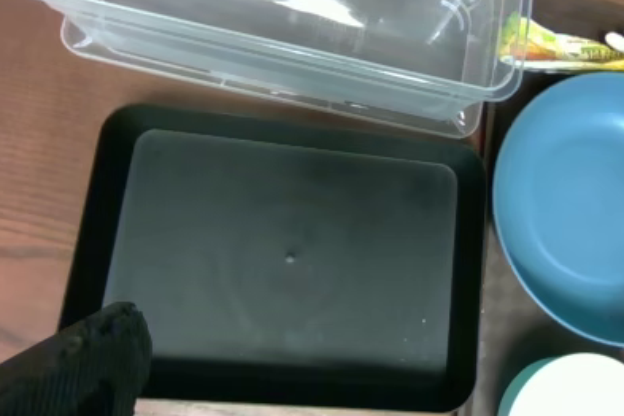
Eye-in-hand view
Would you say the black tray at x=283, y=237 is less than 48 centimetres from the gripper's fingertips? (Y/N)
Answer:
Y
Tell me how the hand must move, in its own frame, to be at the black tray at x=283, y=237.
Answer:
7.7 centimetres to the left, 15.8 centimetres down and 24.3 centimetres forward
